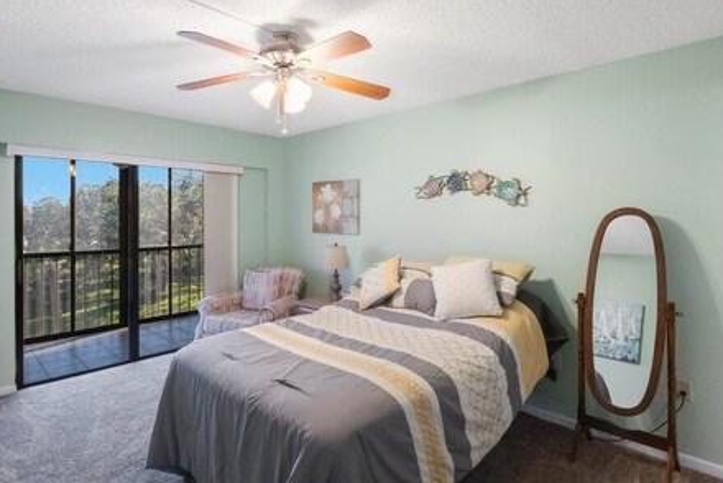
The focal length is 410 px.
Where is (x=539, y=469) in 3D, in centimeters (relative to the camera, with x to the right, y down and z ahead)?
(100, 127, 241)

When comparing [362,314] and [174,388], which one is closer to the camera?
[174,388]

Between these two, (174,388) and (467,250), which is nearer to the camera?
(174,388)

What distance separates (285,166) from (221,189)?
86 centimetres

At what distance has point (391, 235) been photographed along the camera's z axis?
151 inches

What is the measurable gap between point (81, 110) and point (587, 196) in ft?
13.2

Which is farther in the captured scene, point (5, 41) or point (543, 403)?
point (543, 403)

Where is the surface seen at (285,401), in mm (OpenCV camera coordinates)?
(-304, 622, 1639)

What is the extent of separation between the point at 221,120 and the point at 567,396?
12.4ft

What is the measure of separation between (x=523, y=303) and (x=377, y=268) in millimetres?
1077

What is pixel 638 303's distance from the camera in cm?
247

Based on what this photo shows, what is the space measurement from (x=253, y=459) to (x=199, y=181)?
400 centimetres

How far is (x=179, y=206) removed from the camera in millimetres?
5104

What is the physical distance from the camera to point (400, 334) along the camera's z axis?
2.41 m

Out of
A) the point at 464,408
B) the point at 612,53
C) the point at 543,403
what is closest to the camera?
the point at 464,408

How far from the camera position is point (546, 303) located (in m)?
2.94

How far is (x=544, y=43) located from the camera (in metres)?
2.27

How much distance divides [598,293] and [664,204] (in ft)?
2.11

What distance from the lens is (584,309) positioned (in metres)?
2.54

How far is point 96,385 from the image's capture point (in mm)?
3382

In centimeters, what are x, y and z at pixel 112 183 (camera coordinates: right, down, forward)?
(-300, -72, 477)

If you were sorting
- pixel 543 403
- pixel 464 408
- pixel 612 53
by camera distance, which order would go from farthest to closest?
pixel 543 403 > pixel 612 53 > pixel 464 408

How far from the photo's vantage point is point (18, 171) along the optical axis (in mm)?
3177
